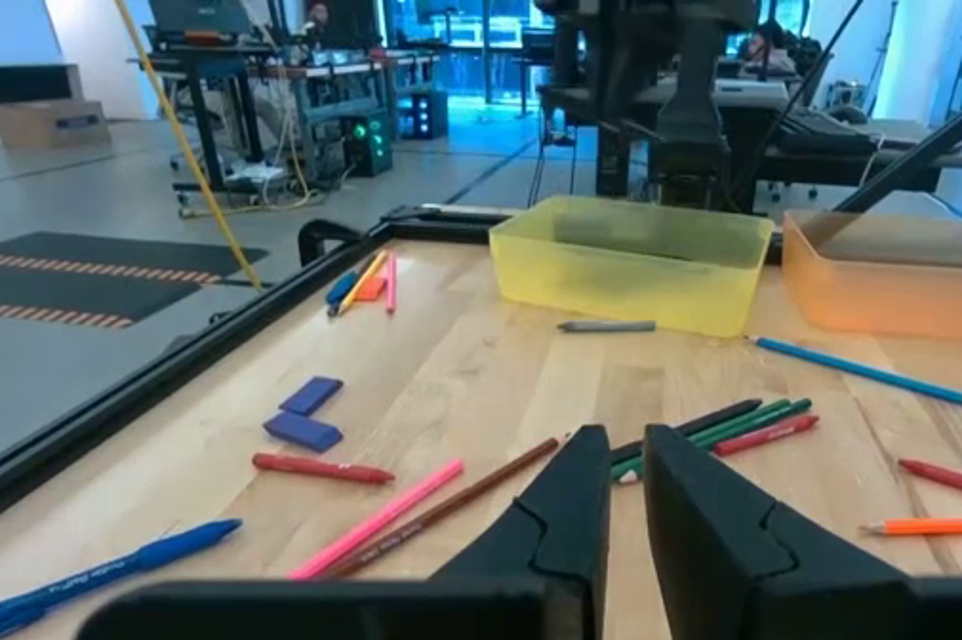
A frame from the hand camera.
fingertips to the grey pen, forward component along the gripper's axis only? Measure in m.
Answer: 0.425 m
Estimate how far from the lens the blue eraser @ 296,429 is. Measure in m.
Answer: 0.395 m
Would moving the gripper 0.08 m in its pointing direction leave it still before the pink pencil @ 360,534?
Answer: Yep
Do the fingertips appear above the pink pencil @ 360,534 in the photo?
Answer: Yep
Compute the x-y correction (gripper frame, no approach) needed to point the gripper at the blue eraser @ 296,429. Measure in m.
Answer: 0.188 m left, 0.128 m down
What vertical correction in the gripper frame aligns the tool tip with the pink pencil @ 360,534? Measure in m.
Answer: 0.140 m down
